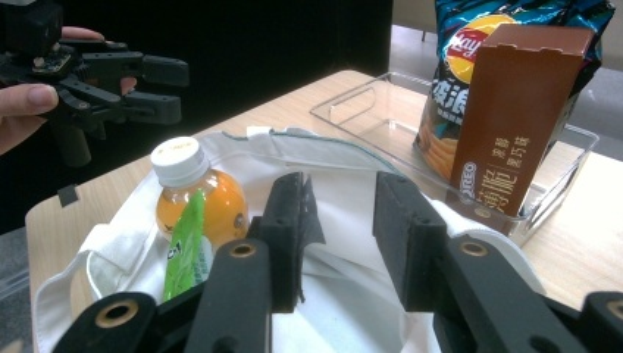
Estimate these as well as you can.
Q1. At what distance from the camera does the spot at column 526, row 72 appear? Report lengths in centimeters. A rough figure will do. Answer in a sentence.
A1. The distance between the lens and the spot at column 526, row 72 is 19 cm.

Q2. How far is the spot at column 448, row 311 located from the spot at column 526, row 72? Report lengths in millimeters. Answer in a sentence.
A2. Measured point to point, the spot at column 448, row 311 and the spot at column 526, row 72 are 174 mm apart.

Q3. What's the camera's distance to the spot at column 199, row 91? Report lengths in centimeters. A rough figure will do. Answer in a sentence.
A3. The camera sees the spot at column 199, row 91 at a depth of 127 cm.

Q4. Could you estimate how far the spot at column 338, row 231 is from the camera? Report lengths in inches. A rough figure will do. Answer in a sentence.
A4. The spot at column 338, row 231 has a depth from the camera of 12 in.

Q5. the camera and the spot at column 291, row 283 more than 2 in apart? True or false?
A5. true

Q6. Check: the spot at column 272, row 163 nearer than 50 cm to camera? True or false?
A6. true

